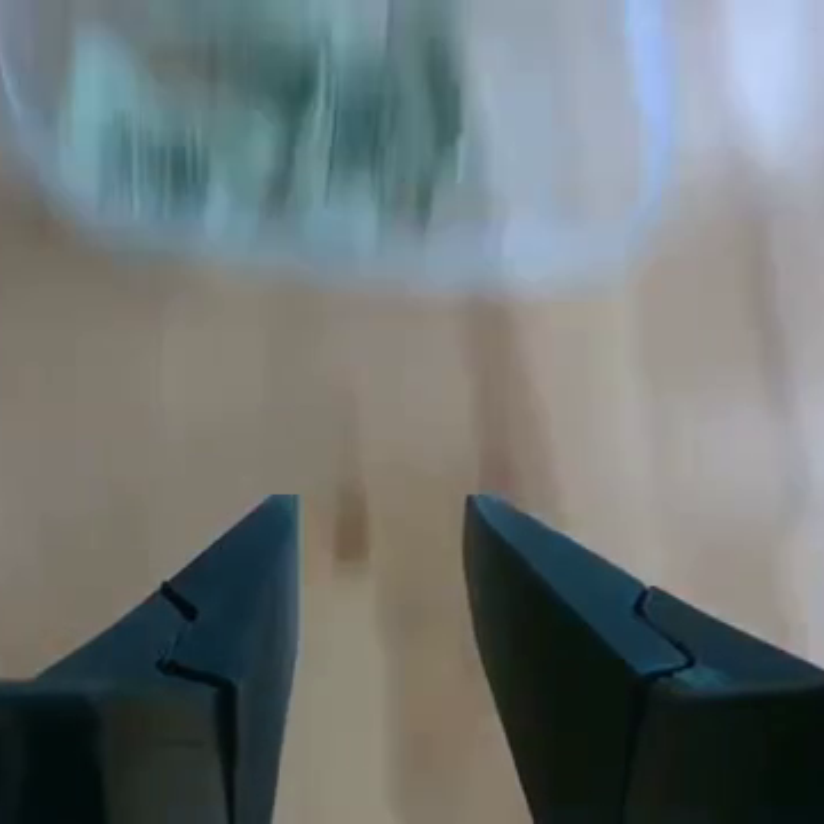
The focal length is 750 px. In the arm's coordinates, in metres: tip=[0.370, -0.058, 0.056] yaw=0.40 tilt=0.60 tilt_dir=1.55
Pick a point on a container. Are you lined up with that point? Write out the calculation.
Container: at (539, 216)
Going straight down, the gripper lands at: (297, 539)
Gap right in the picture: about 0.069 m
Gap up in the picture: about 0.088 m
Picture right, in the arm's axes = (cos(yaw), sin(yaw)) = (cos(0.40), sin(0.40)) = (0.921, 0.389)
Picture up, in the arm's axes = (-sin(yaw), cos(yaw)) = (-0.389, 0.921)
Move = gap right * picture right + gap up * picture up = 0.069 * (0.921, 0.389) + 0.088 * (-0.389, 0.921) = (0.029, 0.108) m
New position = tip + move = (0.370, -0.058) + (0.029, 0.108) = (0.399, 0.050) m
Distance to move = sqrt(0.029^2 + 0.108^2) = 0.112 m
Lined up (within 0.02 m)? 0.112 >= 0.02, so no
